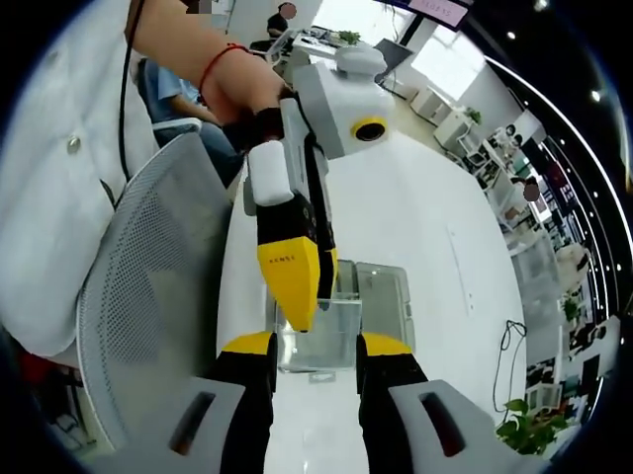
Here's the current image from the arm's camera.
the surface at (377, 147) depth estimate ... 60.0 centimeters
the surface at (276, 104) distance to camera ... 10.7 centimeters
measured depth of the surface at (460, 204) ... 65.9 centimeters
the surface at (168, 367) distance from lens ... 15.9 centimeters
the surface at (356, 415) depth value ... 24.1 centimeters
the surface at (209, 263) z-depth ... 28.4 centimeters
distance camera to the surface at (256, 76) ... 10.9 centimeters
